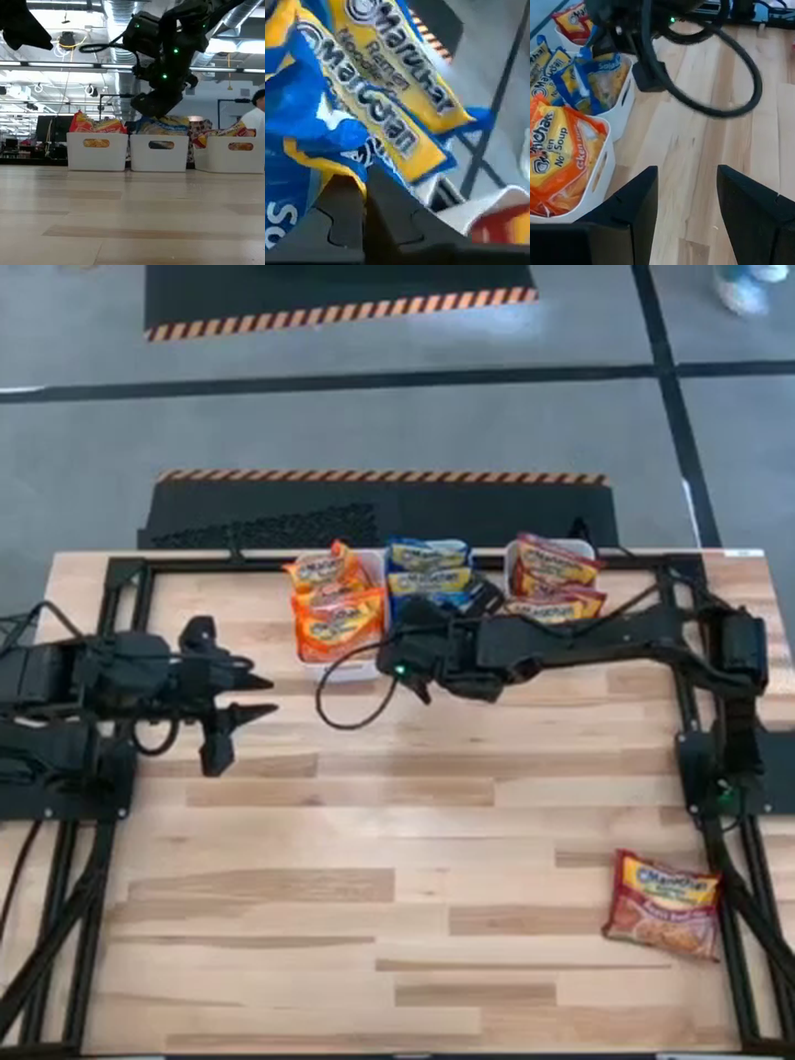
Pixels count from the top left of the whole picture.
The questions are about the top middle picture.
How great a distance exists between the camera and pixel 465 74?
2.164m

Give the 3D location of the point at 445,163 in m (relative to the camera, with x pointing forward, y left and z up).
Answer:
(0.215, -0.026, -0.018)

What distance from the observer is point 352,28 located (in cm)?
20.2

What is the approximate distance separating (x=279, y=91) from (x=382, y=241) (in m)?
0.052

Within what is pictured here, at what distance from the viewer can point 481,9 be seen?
8.733 feet

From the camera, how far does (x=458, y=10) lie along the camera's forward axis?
7.869ft

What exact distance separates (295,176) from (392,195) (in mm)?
31

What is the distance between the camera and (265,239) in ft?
0.319

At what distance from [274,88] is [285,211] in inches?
1.41

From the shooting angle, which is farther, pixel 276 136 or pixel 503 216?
pixel 503 216

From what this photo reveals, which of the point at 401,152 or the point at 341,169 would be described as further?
the point at 401,152

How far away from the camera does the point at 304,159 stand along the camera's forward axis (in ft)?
0.308

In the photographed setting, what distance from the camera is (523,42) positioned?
9.726 ft

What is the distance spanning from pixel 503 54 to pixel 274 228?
2701 millimetres

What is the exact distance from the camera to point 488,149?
2.024m

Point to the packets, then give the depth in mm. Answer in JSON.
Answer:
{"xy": [291, 127], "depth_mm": 95}

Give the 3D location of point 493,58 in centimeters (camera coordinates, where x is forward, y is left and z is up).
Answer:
(249.9, -61.3, 49.1)

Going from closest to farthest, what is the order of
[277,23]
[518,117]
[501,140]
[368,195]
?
[368,195] → [277,23] → [501,140] → [518,117]
